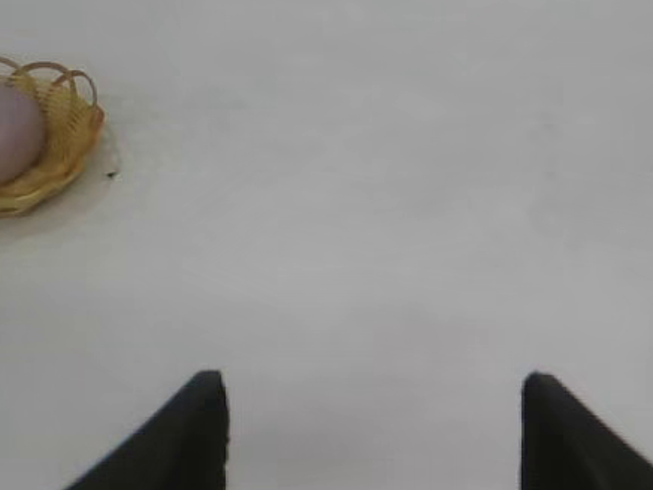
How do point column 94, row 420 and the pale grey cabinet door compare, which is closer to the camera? There isn't a pale grey cabinet door in this view.
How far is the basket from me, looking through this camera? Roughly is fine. The camera sees the basket at a depth of 19 inches.
